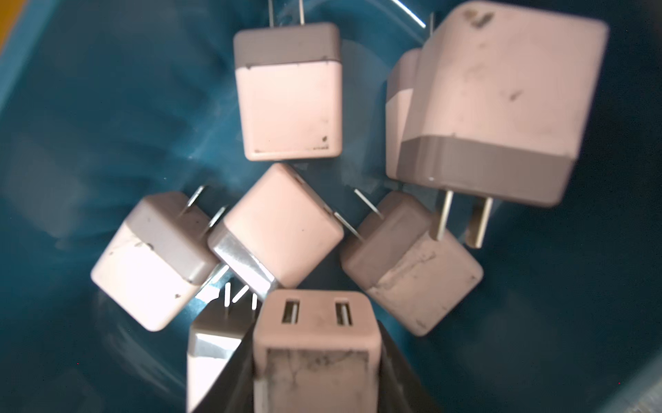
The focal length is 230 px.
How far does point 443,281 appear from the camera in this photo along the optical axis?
0.095m

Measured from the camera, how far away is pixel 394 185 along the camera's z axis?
0.384ft

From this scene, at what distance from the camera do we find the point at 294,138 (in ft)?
0.291

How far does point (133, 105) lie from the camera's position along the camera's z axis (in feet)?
0.287

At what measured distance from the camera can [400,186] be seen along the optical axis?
11.6 centimetres

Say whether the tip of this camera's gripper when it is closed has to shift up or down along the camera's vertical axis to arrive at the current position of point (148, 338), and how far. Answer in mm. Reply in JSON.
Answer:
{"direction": "down", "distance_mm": 21}

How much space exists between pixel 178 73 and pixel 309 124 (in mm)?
58

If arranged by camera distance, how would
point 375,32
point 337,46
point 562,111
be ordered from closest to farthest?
point 562,111, point 337,46, point 375,32

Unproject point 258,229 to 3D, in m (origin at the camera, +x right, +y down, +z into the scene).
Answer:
(-0.025, 0.009, 0.092)

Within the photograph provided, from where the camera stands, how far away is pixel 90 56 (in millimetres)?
68

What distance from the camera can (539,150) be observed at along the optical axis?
0.062 meters

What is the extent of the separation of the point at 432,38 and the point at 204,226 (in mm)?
114

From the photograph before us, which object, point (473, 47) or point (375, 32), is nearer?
point (473, 47)

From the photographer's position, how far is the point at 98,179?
0.094 metres

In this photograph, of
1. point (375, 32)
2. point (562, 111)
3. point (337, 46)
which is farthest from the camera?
point (375, 32)

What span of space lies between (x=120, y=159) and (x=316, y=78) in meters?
0.086

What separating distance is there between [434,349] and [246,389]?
8.0cm

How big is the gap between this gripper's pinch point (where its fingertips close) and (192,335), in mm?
56

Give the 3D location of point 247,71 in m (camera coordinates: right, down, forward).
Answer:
(-0.027, -0.046, 0.086)

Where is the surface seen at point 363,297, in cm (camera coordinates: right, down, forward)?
(1.6, 3.3, 8.8)

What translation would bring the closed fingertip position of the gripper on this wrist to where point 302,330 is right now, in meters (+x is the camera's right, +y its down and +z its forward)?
(-0.006, -0.014, -0.024)

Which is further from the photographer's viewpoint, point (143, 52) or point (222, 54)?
point (222, 54)

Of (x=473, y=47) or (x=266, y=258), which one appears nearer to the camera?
(x=473, y=47)

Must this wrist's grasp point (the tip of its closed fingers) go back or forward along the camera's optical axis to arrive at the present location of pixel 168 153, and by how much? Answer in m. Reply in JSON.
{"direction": "forward", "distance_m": 0.018}

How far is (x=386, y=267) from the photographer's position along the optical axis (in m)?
0.095

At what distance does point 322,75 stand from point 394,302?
0.292 ft

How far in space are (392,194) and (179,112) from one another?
10.3 centimetres
